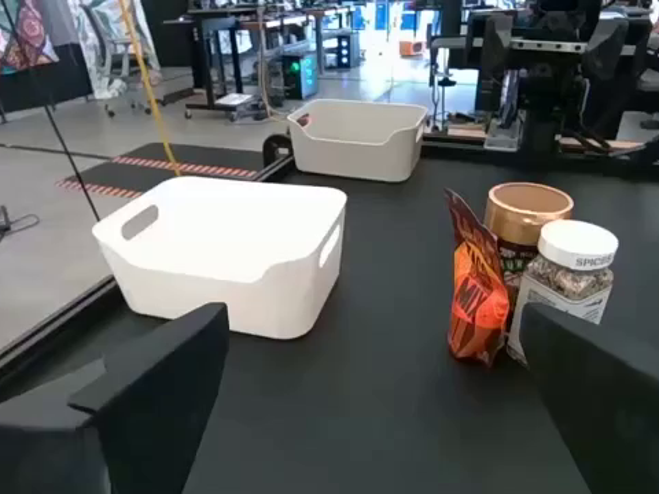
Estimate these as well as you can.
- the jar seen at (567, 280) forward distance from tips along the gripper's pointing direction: 15.7 cm
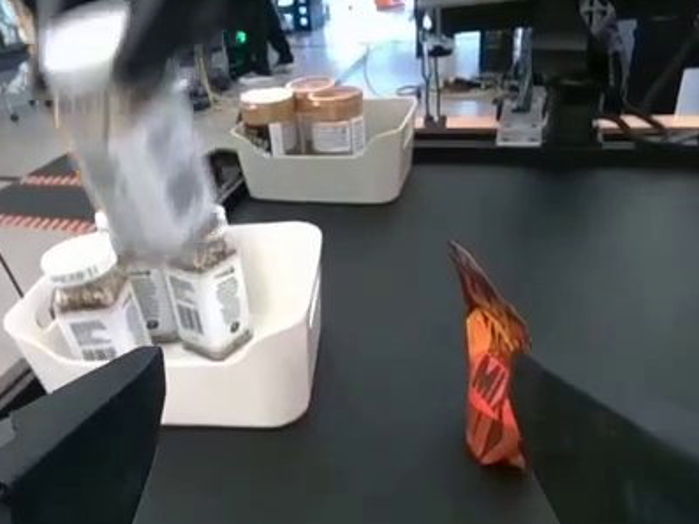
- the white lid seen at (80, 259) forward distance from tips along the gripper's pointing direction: 24.2 cm
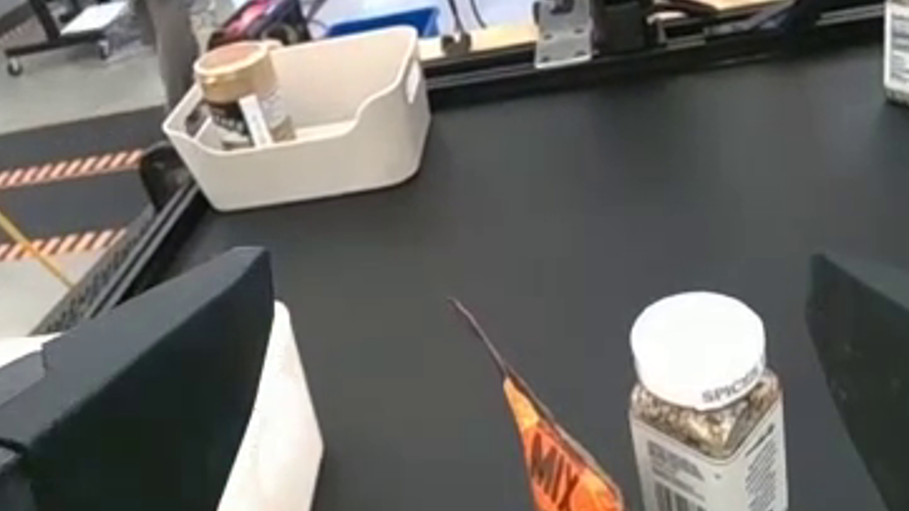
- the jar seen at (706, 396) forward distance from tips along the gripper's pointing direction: 12.5 cm
